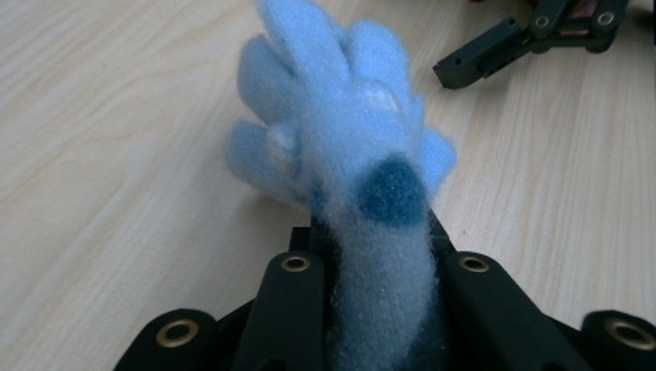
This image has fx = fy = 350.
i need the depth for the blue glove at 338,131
8.0 cm.
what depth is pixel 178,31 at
17.5 cm.
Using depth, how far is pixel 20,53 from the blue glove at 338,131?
16.4 cm.
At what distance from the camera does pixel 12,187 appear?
13.0 cm.
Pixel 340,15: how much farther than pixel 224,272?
7.0 cm.
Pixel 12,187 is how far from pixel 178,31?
10.0 cm.
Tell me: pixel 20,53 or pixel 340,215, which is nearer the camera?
Pixel 340,215.
